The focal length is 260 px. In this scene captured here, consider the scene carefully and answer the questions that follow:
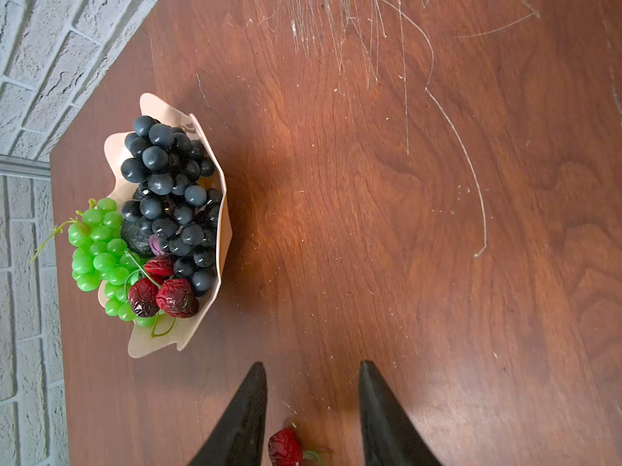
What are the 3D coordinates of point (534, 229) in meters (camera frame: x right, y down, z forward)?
(0.132, -0.002, 0.155)

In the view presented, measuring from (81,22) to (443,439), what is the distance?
669 mm

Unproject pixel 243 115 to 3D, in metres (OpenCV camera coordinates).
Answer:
(-0.075, -0.121, 0.286)

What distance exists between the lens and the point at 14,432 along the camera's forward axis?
0.584 metres

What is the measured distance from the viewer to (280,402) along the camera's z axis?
25.9 centimetres

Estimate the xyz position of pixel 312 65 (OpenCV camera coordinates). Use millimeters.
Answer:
(1, -144, 238)

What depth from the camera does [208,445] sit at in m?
0.062

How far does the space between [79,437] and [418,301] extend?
75.2cm

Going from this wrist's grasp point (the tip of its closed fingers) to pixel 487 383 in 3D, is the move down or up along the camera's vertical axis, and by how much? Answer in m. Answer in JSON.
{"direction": "down", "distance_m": 0.041}

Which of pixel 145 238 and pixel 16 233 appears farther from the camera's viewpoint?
pixel 16 233

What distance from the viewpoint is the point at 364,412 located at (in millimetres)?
87

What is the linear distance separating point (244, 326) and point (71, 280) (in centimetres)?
54.2

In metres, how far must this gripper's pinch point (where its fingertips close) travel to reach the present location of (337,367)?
0.144

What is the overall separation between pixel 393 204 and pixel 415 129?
53 mm

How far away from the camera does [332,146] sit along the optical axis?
0.227m

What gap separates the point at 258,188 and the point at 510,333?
23.3cm

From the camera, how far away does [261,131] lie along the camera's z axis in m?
0.272

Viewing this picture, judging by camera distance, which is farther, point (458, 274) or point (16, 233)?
point (16, 233)

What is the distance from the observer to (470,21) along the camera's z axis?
0.559 feet

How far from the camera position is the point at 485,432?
0.554 feet

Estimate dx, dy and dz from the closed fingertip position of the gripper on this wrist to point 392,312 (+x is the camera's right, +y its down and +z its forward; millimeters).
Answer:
(62, 8, 105)

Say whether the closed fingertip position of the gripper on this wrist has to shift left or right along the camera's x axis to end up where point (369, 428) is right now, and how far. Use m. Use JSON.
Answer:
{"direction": "right", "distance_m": 0.019}

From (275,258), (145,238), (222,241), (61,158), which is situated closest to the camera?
(222,241)

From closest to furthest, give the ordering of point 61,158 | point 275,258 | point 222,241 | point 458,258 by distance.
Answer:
point 458,258 → point 222,241 → point 275,258 → point 61,158

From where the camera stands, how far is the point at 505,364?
163mm

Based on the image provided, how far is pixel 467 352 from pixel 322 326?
11.1 centimetres
